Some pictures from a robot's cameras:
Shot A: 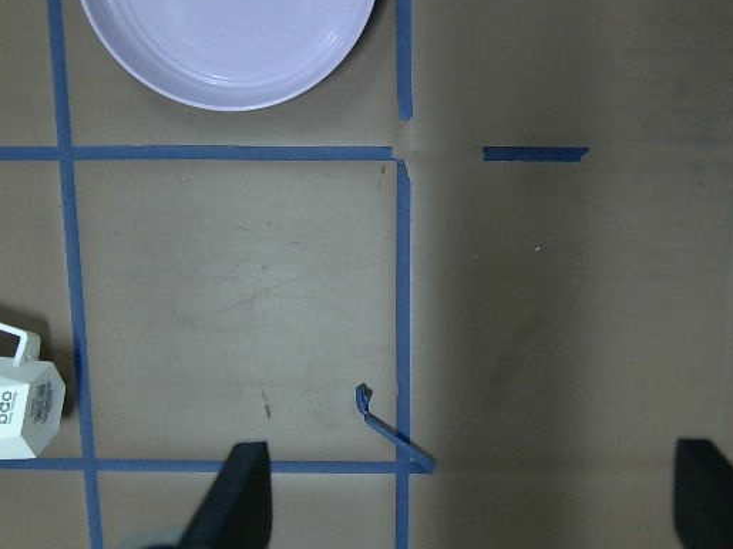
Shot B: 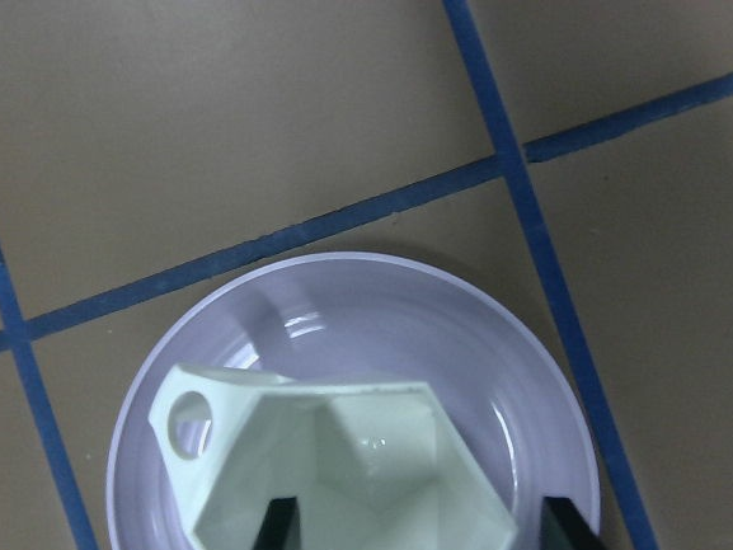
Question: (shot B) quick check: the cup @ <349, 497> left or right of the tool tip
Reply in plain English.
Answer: Should be left.

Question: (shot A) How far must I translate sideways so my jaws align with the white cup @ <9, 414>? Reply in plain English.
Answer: Maybe 11.3 inches to the left.

